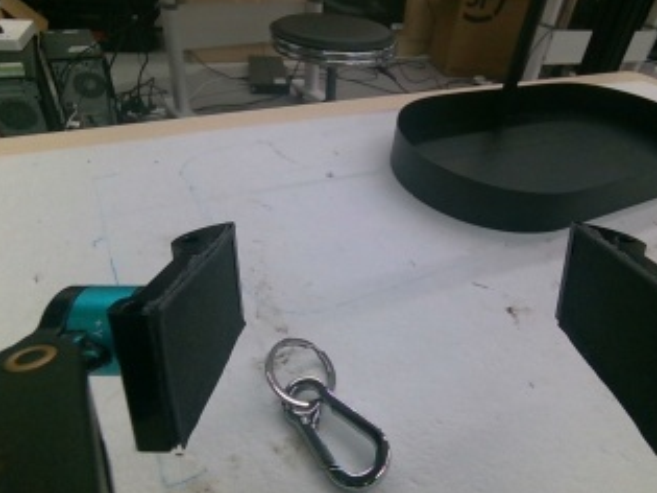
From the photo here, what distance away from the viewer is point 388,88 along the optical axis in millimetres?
2229

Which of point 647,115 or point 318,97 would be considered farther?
point 318,97

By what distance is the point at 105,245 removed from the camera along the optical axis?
0.810 feet

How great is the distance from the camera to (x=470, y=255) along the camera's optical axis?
25.8 centimetres

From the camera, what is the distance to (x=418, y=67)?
2.552 m

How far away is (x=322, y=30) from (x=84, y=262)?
1.000m

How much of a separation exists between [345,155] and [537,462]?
9.59 inches

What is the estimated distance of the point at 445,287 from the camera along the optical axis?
0.236 m

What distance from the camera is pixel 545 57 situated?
2.056 m

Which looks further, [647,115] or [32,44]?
[32,44]

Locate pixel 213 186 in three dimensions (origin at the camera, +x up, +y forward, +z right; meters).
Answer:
(0.038, 0.298, -0.073)

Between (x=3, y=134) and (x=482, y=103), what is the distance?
1.289m

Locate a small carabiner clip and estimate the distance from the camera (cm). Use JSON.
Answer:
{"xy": [328, 412], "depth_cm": 17.7}

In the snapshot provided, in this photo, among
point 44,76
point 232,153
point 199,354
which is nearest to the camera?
point 199,354

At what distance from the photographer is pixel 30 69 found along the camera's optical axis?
1224mm

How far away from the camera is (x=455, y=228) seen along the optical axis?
27.9cm

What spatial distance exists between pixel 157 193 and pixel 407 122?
19.3 centimetres

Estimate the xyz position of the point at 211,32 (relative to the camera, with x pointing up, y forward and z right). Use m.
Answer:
(0.752, 1.620, -0.408)
